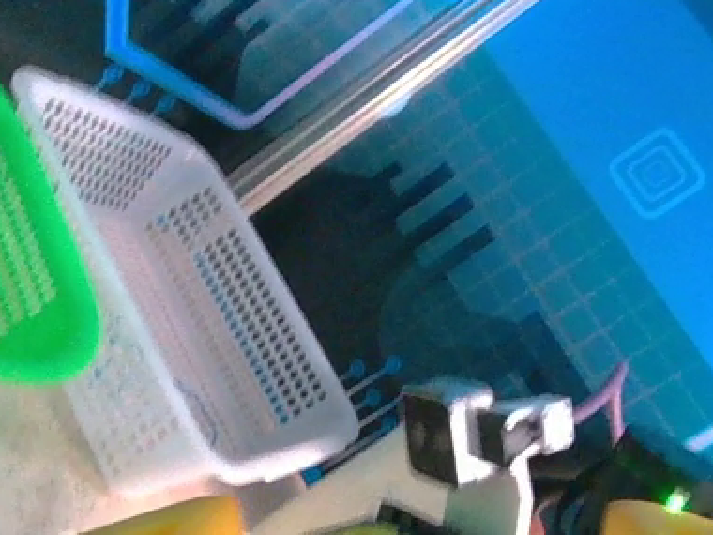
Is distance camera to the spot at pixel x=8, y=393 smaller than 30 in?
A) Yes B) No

A

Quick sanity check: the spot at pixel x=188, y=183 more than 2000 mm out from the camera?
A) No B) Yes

A

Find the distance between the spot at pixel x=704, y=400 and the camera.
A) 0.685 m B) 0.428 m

A

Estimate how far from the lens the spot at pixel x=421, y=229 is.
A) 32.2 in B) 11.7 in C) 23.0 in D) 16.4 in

A

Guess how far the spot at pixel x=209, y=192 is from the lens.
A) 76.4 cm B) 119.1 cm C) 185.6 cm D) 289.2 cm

A

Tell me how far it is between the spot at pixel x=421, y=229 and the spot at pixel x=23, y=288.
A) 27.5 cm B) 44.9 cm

B

